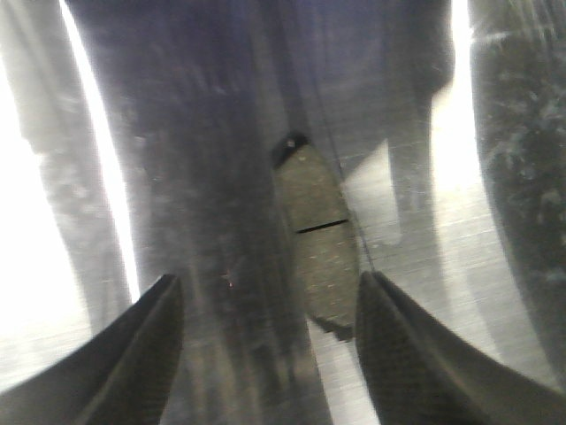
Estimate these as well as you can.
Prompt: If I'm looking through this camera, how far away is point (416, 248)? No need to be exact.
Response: Around 26 centimetres.

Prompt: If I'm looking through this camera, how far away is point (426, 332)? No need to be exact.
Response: Around 9 centimetres.

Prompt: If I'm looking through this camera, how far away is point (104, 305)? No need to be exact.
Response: Around 23 centimetres.

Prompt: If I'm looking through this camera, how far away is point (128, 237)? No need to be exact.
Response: Around 24 centimetres.

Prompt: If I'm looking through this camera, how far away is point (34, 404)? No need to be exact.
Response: Around 6 centimetres.

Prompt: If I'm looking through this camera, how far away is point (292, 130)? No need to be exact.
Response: Around 27 centimetres.

